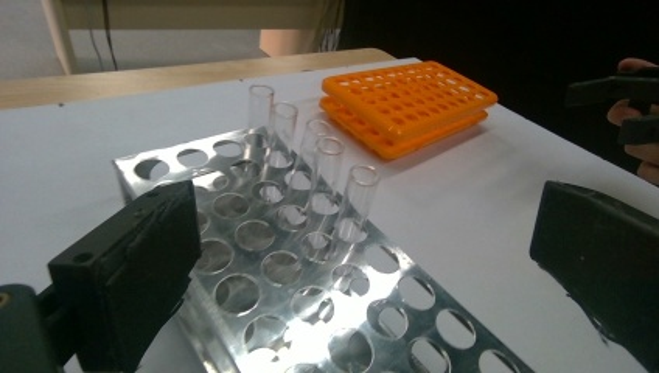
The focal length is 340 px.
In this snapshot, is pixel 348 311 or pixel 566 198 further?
pixel 348 311

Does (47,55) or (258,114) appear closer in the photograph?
(258,114)

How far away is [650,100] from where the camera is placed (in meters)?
0.325

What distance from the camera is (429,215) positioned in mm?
324

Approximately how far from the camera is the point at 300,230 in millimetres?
176

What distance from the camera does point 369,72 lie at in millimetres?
436

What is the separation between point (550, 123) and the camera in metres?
1.028

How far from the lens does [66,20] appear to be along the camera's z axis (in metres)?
1.203

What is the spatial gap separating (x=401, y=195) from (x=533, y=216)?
0.493ft

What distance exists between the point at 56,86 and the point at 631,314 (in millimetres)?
509

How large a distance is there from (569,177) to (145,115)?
20.41 inches

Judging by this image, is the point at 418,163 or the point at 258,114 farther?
the point at 418,163

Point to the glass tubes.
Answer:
(324, 167)

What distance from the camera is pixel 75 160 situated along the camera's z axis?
27.8 centimetres

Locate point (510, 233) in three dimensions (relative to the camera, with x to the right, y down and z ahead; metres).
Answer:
(0.177, 0.046, 0.329)

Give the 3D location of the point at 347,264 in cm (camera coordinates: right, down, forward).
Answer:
(0.9, 3.8, 16.6)

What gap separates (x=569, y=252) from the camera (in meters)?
0.084

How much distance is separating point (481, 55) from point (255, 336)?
127.5 centimetres
